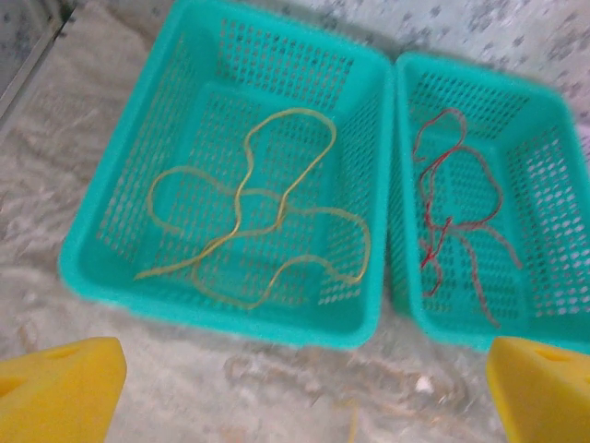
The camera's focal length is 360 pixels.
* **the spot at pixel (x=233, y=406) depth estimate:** 35.7cm
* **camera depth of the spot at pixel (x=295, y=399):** 37.3cm
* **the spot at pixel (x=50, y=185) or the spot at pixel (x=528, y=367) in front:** the spot at pixel (x=528, y=367)
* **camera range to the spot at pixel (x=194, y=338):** 37.1cm
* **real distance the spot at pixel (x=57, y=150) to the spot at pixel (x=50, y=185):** 4.4cm
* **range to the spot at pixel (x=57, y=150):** 40.8cm
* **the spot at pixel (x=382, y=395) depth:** 39.5cm
